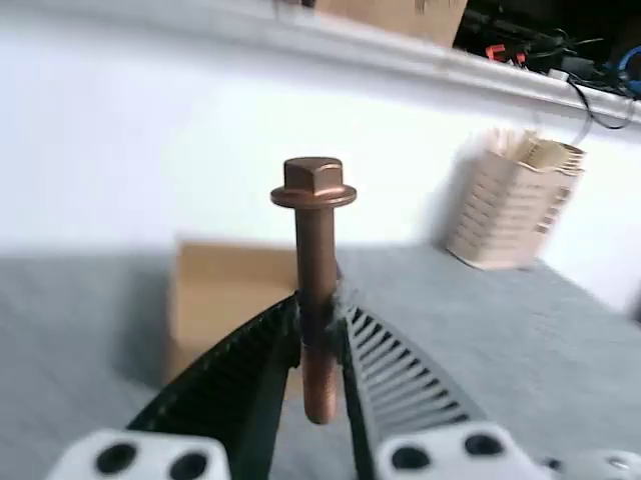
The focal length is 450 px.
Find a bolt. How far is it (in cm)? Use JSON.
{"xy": [315, 251], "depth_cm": 12.1}
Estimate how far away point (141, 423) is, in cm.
8.4
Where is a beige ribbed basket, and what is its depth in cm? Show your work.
Location: (521, 205)
Edge pixels: (475, 267), (543, 137)
Apparent size = √((543 - 475)² + (267 - 137)²) = 147 px
Actual size ≈ 22.9 cm
Distance from the camera = focal length · actual size / apparent size = 450 · 22.9 / 147 = 70.1 cm
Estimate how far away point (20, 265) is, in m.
0.427
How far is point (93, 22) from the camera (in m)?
0.382
